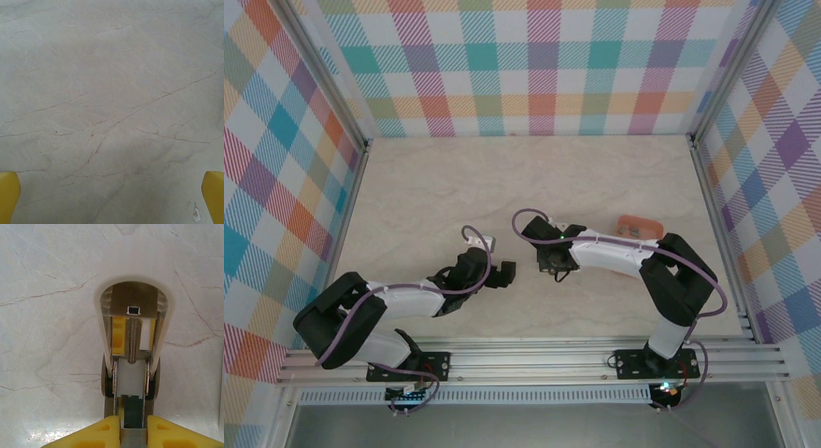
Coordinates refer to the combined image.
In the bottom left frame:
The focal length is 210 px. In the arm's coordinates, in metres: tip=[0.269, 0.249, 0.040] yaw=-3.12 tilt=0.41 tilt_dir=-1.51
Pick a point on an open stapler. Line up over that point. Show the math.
Open stapler: at (131, 337)
Where the gripper would land: (132, 428)
Offset right in the image ≈ 0.001 m
Offset up in the image ≈ 0.040 m
Image right, in the arm's axes = (cos(yaw), sin(yaw)) = (cos(-3.12), sin(-3.12)) = (-1.000, -0.022)
Image up, in the arm's axes = (-sin(yaw), cos(yaw)) = (0.022, -1.000)
Move = offset right × image right + offset up × image up = 0.001 × (-1.000, -0.022) + 0.040 × (0.022, -1.000) = (0.000, -0.040) m
Goal = tip + move = (0.269, 0.249) + (0.000, -0.040) = (0.269, 0.209) m
Length of the move = √(0.000² + (-0.040)²) = 0.040 m
Lined up to begin with (within 0.02 m)? 0.040 ≥ 0.02, so no
